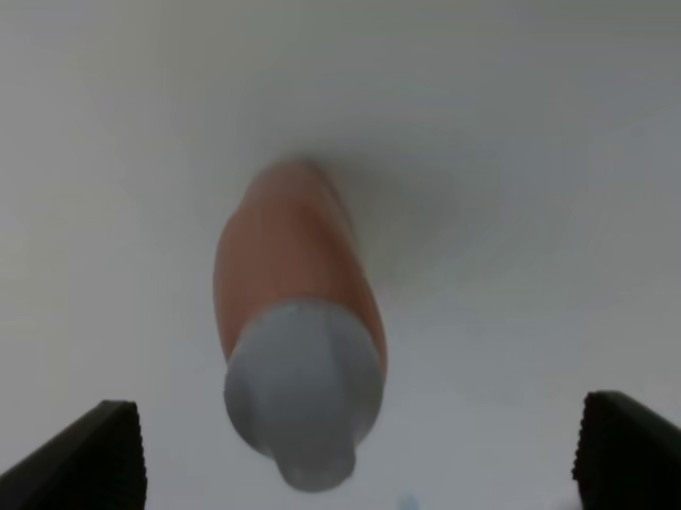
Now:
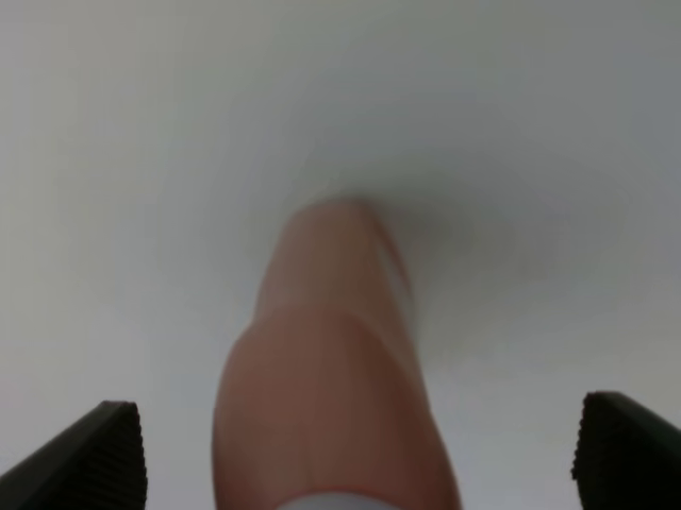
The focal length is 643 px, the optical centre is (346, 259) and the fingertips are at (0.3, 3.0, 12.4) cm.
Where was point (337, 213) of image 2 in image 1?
[291, 169]
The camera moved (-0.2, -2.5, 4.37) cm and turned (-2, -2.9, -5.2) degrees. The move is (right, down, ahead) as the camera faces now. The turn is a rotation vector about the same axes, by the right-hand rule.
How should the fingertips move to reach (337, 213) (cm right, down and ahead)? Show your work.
In image 1: (291, 169)
Lens distortion: small
Corrected for the turn = (291, 169) rotated by (2, 2.9, 5.2) degrees = (333, 143)
Disparity in y = 143 - 213 = -70 px
Pixels from centre = 143 - 259 = -116 px
Depth = (focal length * move down - pixels from centre * move ahead) / disparity = (643 * (-2.5) - (-116) * 4.37) / (-70) = (-1607.5 - (-506.92)) / (-70) = -1100.58 / (-70) = 15.7 cm
Right of the camera = (x - centre x) * depth / focal length = (337 - 346) * 15.7 / 643 = -0.2 cm
Down from the camera = (y - centre y) * depth / focal length = (213 - 259) * 15.7 / 643 = -1.1 cm
Offset = (right, down, depth) - fingertips = (-0.2, -1.1, 15.7) - (0.3, 3.0, 12.4) = (-0.5, -4.1, 3.3) cm
Would the fingertips close on that exact spot? no
